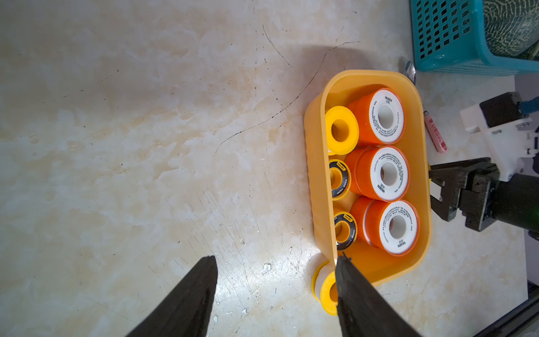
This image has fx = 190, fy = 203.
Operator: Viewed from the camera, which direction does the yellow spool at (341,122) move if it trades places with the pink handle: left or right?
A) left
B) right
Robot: B
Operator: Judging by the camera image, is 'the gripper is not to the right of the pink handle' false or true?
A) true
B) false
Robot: A
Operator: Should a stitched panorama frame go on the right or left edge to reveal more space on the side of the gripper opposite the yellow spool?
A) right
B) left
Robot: B
